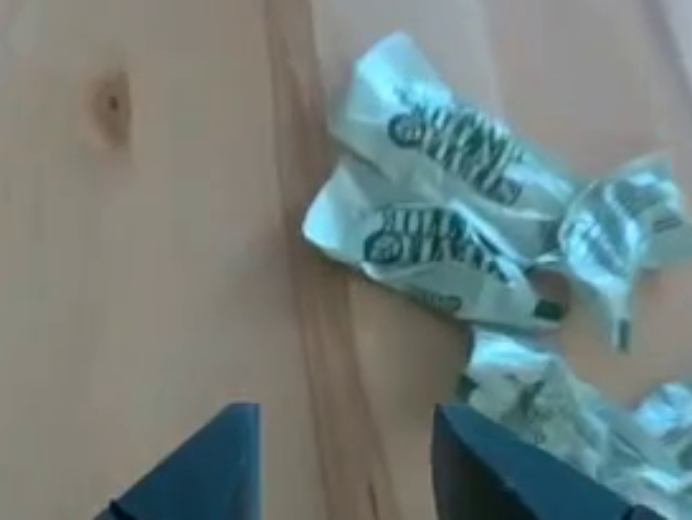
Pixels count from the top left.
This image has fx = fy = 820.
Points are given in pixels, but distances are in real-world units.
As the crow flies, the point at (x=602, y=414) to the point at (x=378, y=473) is 5 centimeters.
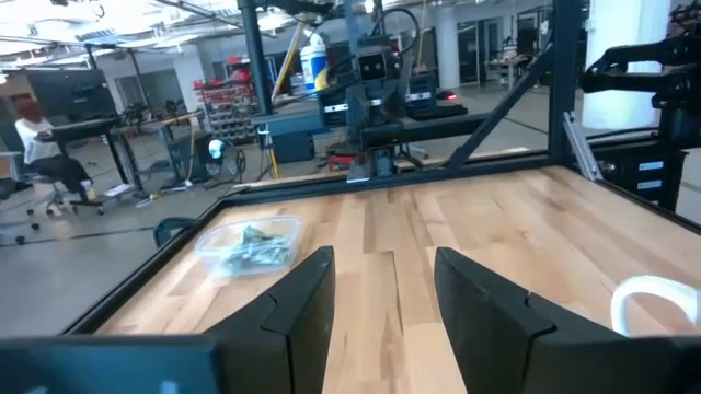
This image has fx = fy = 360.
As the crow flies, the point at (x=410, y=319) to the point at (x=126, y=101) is 397 centimeters.
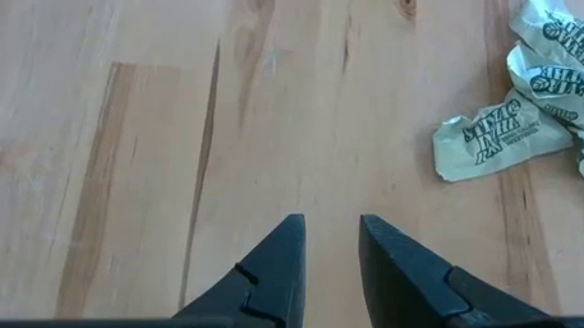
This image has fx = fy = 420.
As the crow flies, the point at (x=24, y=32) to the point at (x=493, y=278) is 22 centimeters.
